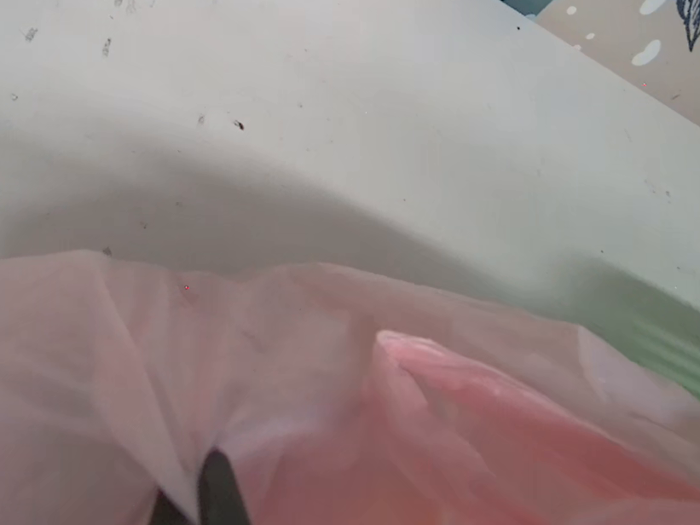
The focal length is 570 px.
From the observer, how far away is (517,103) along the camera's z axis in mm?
498

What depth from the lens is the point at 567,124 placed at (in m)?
0.528

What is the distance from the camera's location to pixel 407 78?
425 mm

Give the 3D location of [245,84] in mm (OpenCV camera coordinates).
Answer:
(-61, -98, 330)

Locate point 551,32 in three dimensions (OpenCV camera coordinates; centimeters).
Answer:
(18.7, -21.1, 59.8)

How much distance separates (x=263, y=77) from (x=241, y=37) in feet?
0.095

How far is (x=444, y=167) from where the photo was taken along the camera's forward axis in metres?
0.414

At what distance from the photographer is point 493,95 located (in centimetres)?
48.2

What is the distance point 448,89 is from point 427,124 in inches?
1.87

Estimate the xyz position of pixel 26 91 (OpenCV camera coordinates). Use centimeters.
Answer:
(-15.4, -7.5, 24.2)

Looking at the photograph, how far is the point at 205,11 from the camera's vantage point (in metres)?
0.329

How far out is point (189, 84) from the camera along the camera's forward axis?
304mm

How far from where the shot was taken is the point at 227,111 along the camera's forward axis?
1.031ft

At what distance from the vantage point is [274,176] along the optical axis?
1.049ft

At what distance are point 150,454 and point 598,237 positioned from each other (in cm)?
43.0

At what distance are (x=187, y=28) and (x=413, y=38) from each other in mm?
196
